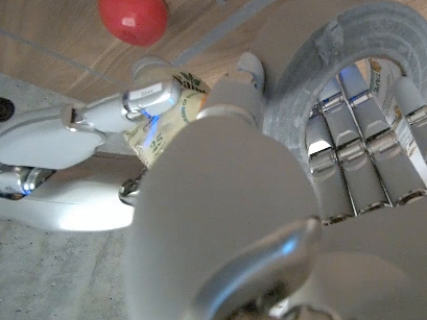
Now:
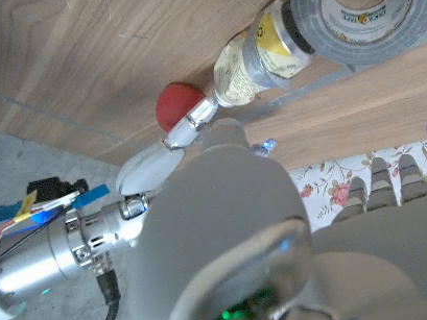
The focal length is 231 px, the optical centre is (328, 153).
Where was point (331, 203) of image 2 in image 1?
hidden
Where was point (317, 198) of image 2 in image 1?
hidden
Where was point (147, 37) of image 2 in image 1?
out of view
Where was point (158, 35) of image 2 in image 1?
out of view
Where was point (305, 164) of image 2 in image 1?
hidden
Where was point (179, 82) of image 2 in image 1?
out of view
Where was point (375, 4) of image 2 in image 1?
out of view
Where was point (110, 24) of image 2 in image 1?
out of view
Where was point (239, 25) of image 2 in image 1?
out of view
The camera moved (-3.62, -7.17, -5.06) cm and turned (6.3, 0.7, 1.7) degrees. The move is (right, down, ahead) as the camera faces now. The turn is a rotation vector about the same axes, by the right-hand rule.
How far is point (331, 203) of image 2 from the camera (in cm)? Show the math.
Same point in image 1: hidden, so can't triangulate
Depth by eye ≈ 57.9 cm
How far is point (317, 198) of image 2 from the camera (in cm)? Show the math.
Same point in image 1: hidden, so can't triangulate
Depth by eye ≈ 60.8 cm
